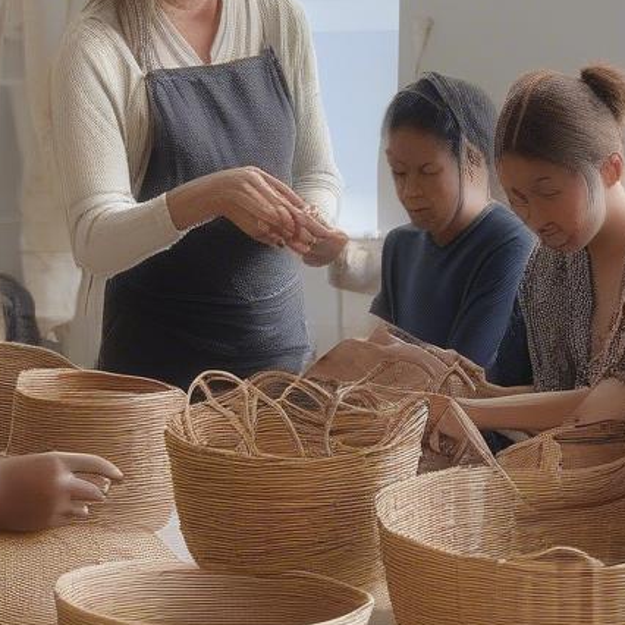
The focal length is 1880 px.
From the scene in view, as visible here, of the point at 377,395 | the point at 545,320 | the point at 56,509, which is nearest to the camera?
the point at 56,509

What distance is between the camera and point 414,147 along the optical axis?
3.18m

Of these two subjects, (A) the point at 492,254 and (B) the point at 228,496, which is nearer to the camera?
(B) the point at 228,496

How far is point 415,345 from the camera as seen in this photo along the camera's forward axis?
9.15 feet

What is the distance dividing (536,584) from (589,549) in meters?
0.36

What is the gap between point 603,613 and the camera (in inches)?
75.4

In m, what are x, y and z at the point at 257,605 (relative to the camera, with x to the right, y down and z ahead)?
(-0.06, 0.33, 2.10)

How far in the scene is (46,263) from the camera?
6.43 meters

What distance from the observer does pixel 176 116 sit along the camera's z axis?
2.95m

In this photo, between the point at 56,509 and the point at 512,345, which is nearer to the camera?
the point at 56,509

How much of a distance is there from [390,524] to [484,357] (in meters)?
1.21

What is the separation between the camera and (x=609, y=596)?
1.90 meters

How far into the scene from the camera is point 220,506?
7.27 feet

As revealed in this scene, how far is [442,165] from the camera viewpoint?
3187 millimetres

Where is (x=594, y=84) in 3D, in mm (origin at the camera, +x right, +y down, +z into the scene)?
(430, -349, 2930)

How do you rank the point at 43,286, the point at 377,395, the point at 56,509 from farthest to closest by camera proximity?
1. the point at 43,286
2. the point at 377,395
3. the point at 56,509

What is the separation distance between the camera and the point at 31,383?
2803 mm

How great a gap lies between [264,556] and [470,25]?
10.1 ft

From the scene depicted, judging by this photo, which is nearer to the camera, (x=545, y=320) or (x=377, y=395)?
(x=377, y=395)

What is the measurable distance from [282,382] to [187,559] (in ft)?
1.39

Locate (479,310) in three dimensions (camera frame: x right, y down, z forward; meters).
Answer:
(0.28, 0.00, 3.24)

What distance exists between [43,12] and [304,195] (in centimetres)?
378

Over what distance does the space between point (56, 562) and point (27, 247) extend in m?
4.24
